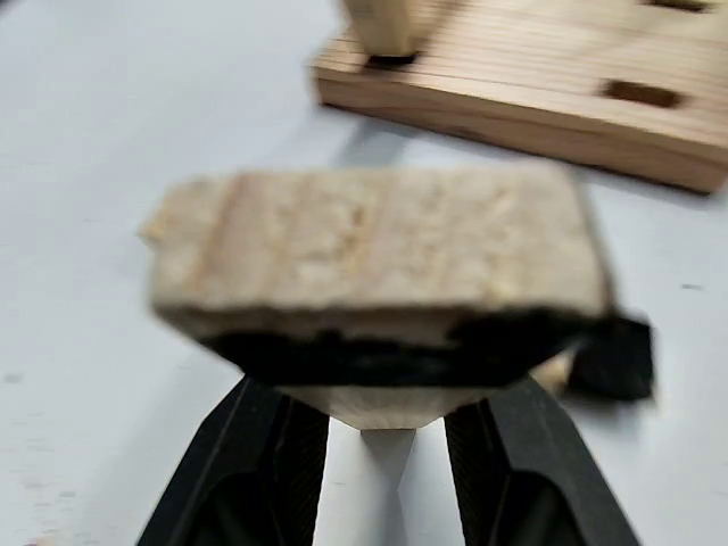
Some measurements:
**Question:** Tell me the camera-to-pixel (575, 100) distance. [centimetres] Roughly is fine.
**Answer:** 17

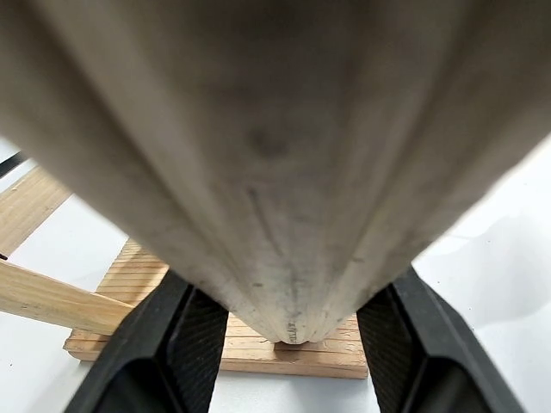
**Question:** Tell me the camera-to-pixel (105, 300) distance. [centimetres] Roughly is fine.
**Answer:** 16

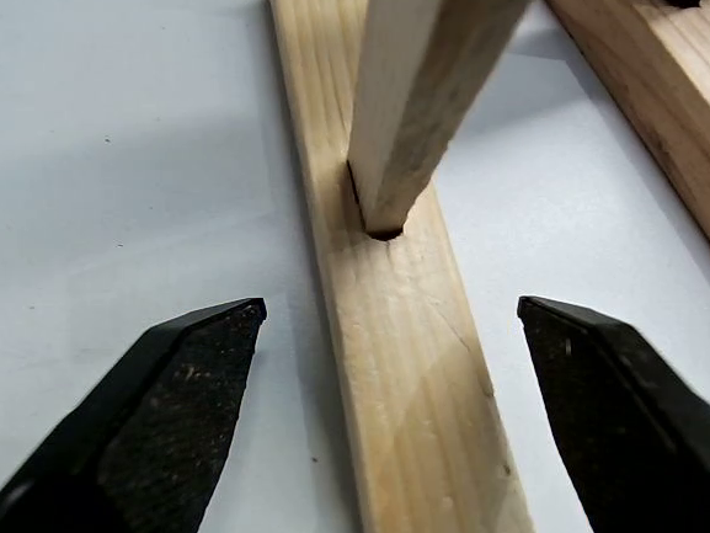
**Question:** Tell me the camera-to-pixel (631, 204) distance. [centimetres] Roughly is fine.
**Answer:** 14

